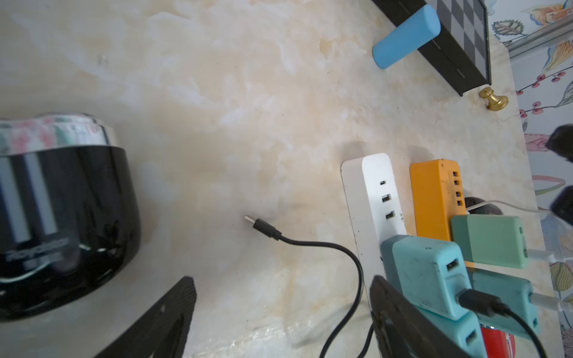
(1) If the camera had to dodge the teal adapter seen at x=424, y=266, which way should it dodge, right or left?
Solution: left
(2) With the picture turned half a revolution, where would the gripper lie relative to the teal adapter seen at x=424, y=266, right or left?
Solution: right
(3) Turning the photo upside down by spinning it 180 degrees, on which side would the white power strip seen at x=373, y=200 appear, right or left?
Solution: left
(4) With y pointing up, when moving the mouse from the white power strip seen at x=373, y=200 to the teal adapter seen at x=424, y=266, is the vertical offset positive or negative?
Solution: negative
